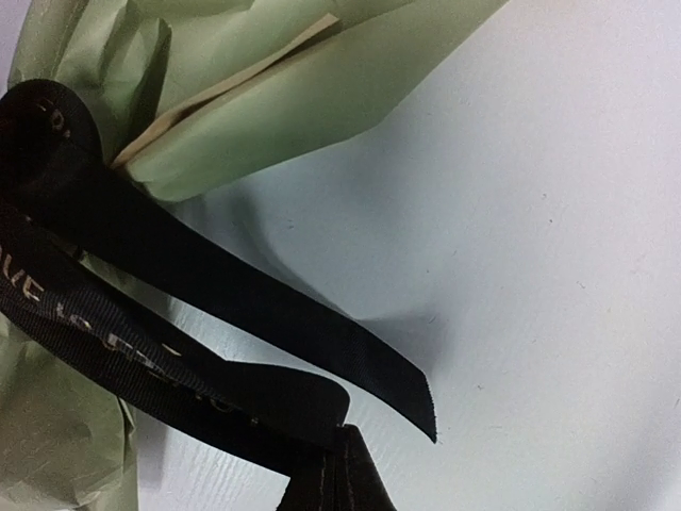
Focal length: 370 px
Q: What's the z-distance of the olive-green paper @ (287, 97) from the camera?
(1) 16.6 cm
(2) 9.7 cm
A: 2
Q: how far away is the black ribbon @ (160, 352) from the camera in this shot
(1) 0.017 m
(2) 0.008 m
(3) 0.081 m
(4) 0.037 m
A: 3
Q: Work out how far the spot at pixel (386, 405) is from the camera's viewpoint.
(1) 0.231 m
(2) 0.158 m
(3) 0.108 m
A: 2
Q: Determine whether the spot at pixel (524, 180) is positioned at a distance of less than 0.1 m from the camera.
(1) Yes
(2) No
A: 2
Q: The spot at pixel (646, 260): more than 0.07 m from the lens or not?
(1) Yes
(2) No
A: 1
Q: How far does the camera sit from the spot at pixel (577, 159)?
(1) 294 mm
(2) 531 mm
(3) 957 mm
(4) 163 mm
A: 4
